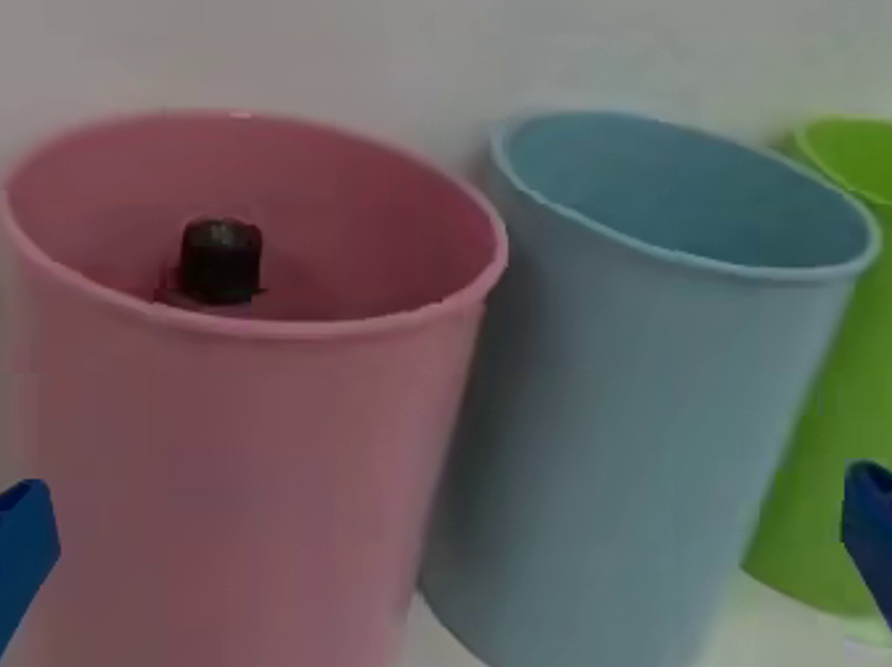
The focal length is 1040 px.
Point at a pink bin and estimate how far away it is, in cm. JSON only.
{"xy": [228, 520], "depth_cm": 30.5}
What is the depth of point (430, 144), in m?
0.468
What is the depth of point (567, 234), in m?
0.385
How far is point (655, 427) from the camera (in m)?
0.400
